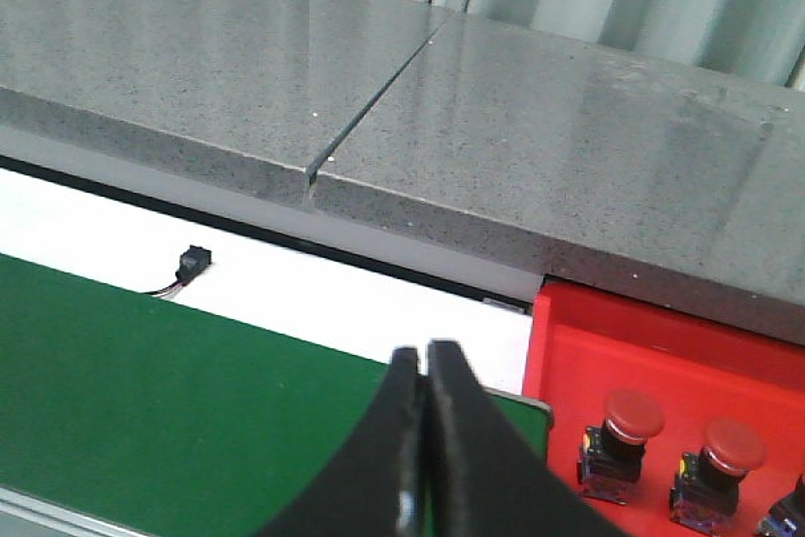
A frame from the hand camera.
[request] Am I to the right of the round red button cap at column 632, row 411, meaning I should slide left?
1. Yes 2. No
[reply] 2
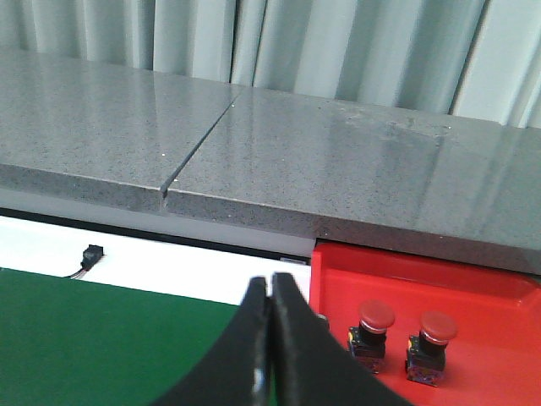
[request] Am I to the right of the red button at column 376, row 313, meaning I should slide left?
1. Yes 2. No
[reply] 2
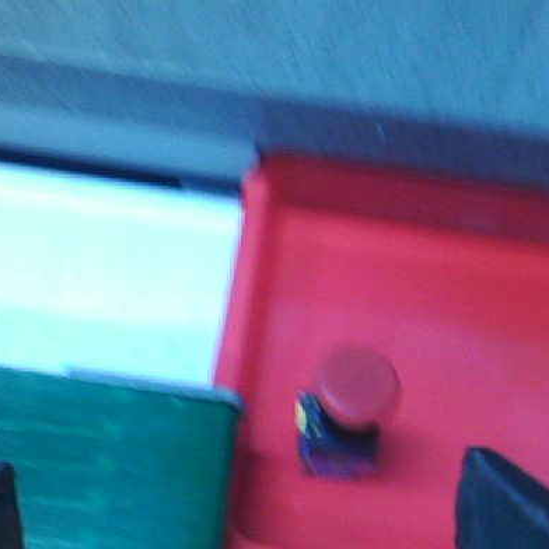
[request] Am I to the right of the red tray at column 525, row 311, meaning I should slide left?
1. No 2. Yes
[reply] 1
